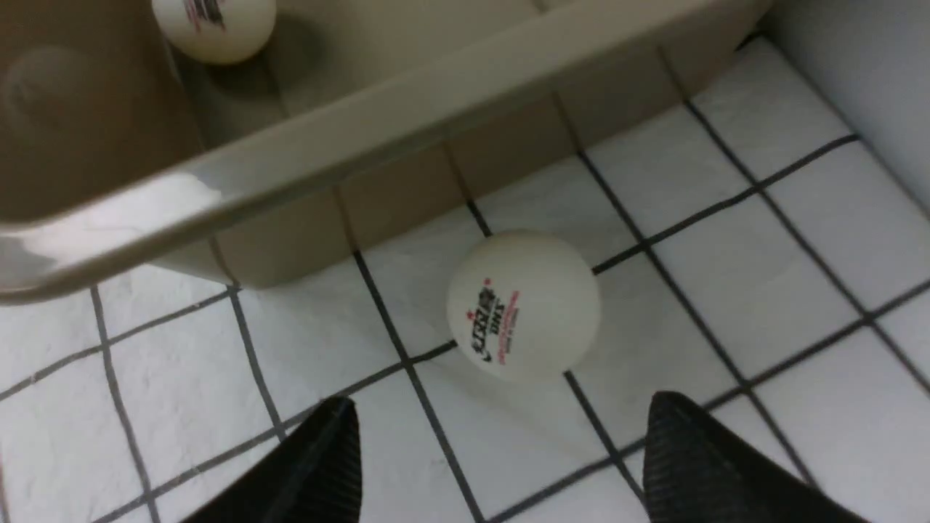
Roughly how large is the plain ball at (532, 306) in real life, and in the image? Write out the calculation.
True span ≈ 3.9 cm
Edges: (447, 306), (600, 306)
Apparent span = 600 - 447 = 153 px
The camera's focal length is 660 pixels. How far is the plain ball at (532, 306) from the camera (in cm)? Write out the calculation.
Depth = focal length * true span / apparent span = 660 * 3.9 / 153 = 16.8 cm
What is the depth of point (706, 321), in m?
0.192
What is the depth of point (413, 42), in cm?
23.5
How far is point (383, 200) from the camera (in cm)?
17.6
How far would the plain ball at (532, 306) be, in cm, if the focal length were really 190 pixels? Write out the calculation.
Depth = focal length * true span / apparent span = 190 * 3.9 / 153 = 4.8 cm
